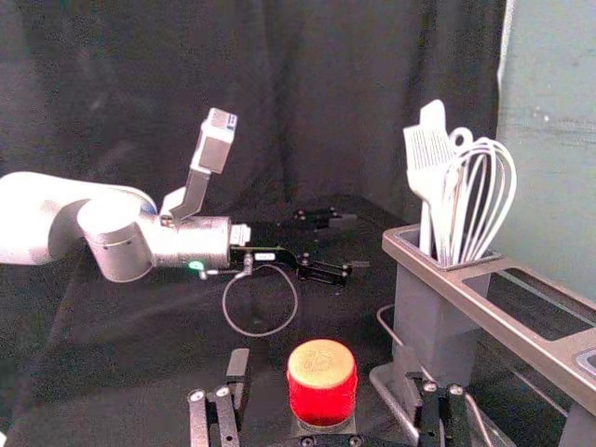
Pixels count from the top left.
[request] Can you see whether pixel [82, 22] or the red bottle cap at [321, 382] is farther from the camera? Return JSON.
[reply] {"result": "pixel [82, 22]"}
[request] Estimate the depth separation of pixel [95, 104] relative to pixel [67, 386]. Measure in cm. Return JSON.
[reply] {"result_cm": 31.7}
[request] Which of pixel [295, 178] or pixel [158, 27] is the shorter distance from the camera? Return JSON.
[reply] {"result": "pixel [158, 27]"}
